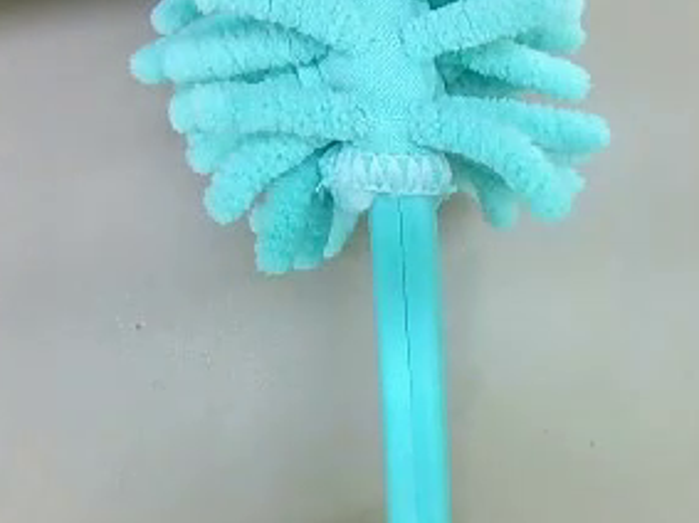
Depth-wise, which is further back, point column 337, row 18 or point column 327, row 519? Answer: Point column 327, row 519
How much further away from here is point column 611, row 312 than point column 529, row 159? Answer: 9.8 cm
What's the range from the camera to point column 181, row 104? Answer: 13.2 cm
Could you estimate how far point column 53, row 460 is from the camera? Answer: 21.7 cm
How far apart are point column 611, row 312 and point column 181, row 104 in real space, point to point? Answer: 13.7 cm
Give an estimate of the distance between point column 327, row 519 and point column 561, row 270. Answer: 8.8 cm
